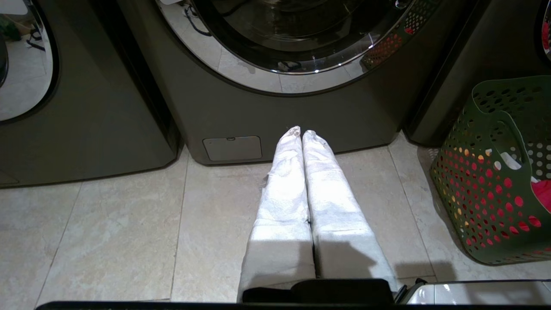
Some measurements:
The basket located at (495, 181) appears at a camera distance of 56.6 centimeters.
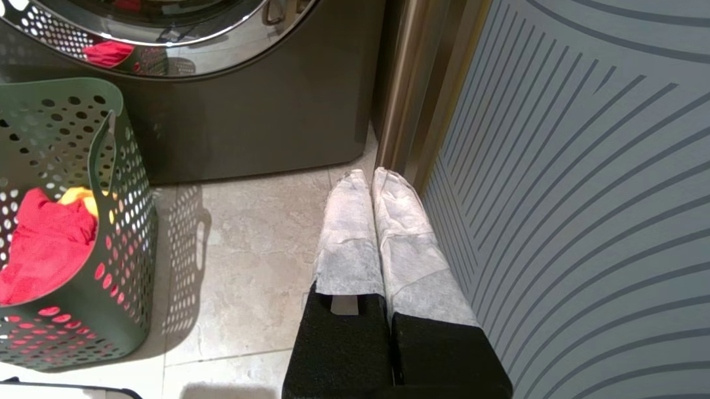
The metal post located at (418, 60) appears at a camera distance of 24.8 centimeters.
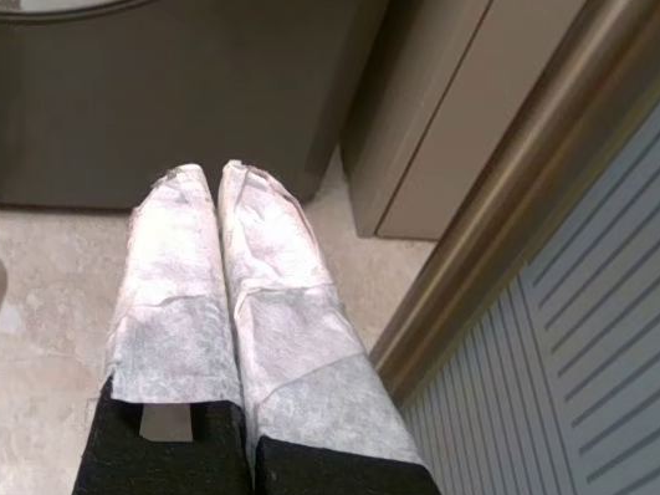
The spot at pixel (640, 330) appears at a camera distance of 31.7 centimeters.
